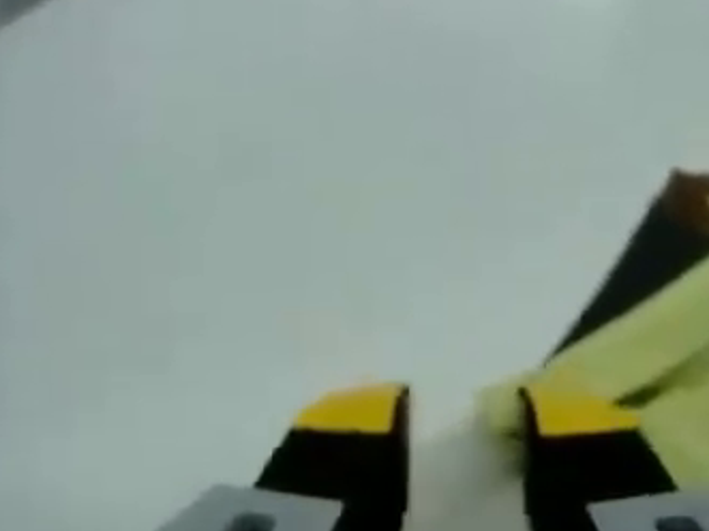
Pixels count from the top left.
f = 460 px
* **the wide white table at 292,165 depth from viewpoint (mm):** 237
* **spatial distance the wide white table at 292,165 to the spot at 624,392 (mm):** 188
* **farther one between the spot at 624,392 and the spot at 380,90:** spot at 380,90
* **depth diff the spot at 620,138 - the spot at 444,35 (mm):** -88
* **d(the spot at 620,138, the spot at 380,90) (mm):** 145
